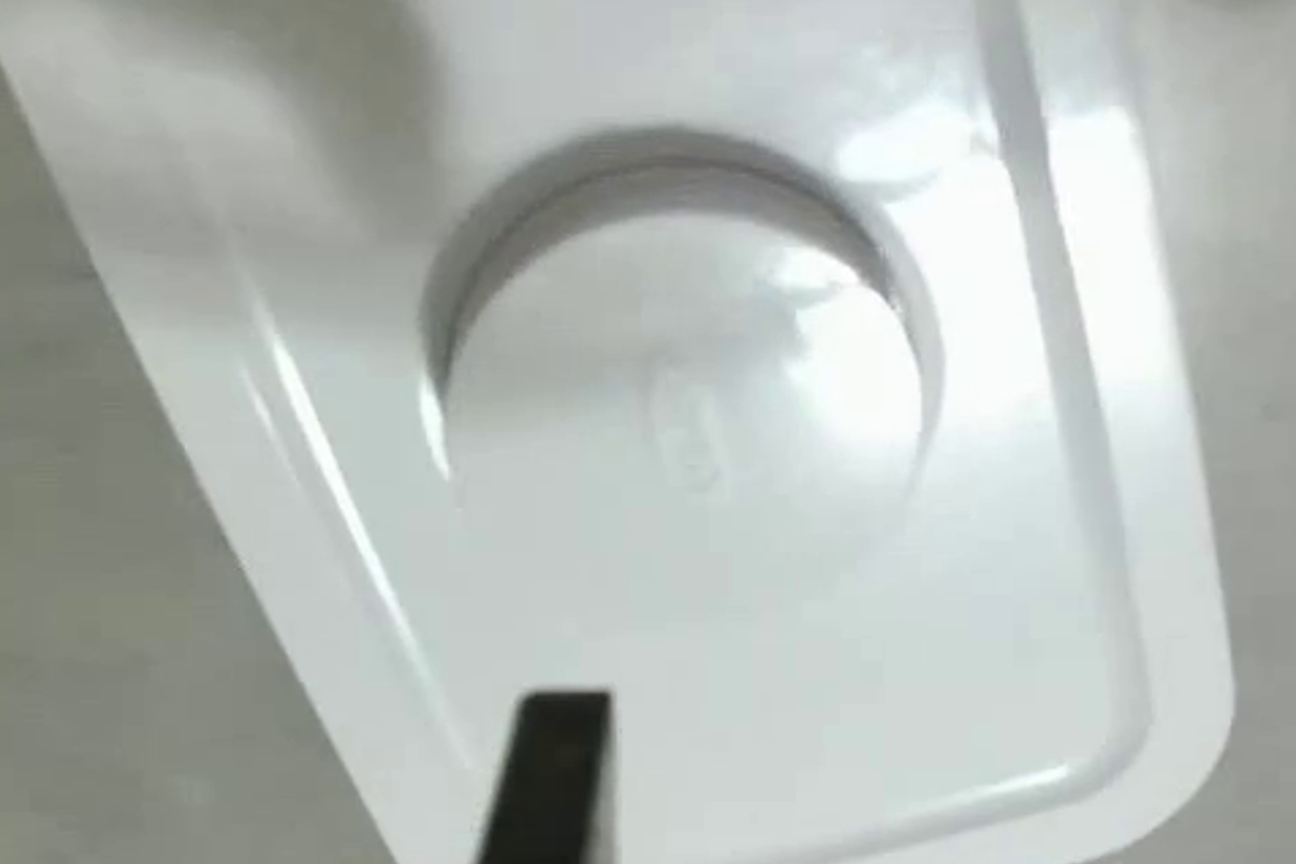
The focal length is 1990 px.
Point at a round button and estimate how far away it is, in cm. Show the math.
Pixel: (680, 357)
Edges: (448, 441), (908, 335)
Apparent size = sqrt((908 - 448)^2 + (441 - 335)^2) = 472 px
Actual size: about 4.9 cm
Depth = focal length * actual size / apparent size = 1990 * 4.9 / 472 = 20.7 cm
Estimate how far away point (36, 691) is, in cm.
27.1
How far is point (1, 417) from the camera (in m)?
0.249
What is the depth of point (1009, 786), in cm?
24.7
